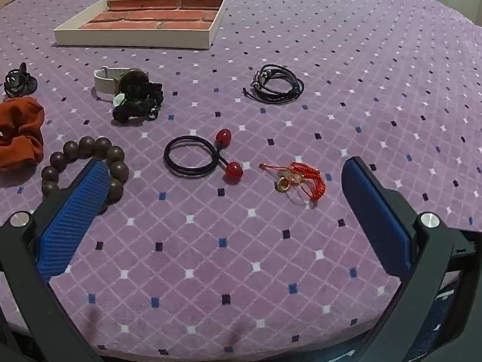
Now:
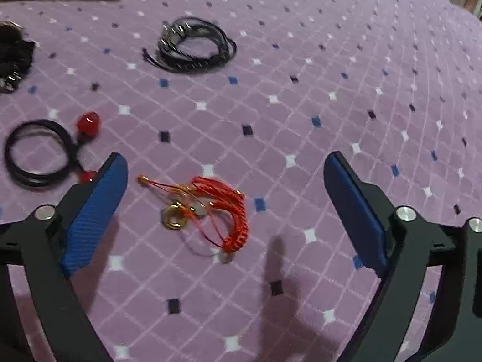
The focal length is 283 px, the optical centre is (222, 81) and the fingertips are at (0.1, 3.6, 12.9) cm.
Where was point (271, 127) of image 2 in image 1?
[331, 134]
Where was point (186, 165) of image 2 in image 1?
[285, 157]
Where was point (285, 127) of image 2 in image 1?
[339, 134]
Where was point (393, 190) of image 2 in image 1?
[406, 172]
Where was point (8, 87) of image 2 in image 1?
[151, 116]
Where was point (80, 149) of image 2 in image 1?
[219, 151]
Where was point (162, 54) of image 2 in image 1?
[256, 91]
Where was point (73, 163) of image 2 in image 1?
[217, 160]
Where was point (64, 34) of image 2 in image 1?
[174, 77]
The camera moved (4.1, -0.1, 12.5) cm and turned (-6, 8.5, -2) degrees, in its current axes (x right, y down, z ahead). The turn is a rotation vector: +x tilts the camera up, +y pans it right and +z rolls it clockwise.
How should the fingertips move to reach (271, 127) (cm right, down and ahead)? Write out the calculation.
Match in image 1: (331, 134)
Lens distortion: too large to triangulate
Depth by eye ≈ 18.8 cm
Right of the camera = (x - centre x) * depth / focal length = (271 - 222) * 18.8 / 283 = 3.3 cm
Down from the camera = (y - centre y) * depth / focal length = (127 - 81) * 18.8 / 283 = 3.1 cm
From the fingertips = (right, down, depth) - fingertips = (3.3, 3.1, 18.8) - (0.1, 3.6, 12.9) = (3.2, -0.5, 5.9) cm
Between the fingers? no
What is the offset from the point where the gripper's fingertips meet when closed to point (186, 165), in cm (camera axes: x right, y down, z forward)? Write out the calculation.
Match in image 1: (285, 157)
Lens distortion: too large to triangulate
Depth by eye ≈ 15.9 cm
Right of the camera ≈ -2.1 cm
Down from the camera ≈ 4.9 cm
From the fingertips = (right, down, depth) - fingertips = (-2.1, 4.9, 15.9) - (0.1, 3.6, 12.9) = (-2.2, 1.3, 3.0) cm
Between the fingers? no
